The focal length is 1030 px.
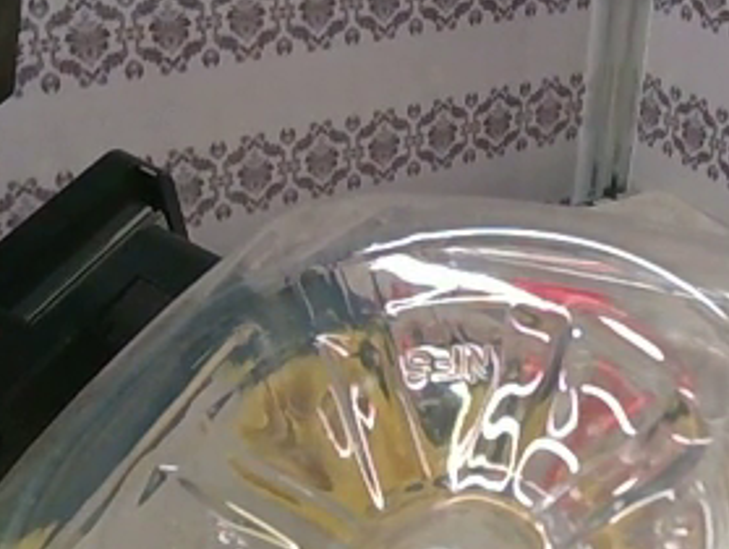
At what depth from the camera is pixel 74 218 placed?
0.493ft

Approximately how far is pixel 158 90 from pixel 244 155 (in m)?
0.094

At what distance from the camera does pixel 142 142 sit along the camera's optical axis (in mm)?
794

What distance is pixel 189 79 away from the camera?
78.6cm

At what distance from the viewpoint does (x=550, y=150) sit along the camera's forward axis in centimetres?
99.1

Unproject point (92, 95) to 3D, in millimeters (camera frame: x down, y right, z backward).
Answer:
(-131, -196, -757)

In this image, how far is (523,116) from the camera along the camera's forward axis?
37.61 inches

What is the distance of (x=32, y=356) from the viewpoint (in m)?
0.139

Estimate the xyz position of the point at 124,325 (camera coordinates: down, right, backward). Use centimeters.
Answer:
(0.7, -3.3, -14.7)

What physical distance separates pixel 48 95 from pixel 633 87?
53.3 centimetres

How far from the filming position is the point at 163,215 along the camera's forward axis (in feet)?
0.515

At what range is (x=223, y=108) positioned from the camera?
0.810 m

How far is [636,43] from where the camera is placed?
940 millimetres

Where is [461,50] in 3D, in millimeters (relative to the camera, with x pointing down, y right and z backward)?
(-196, 85, -888)
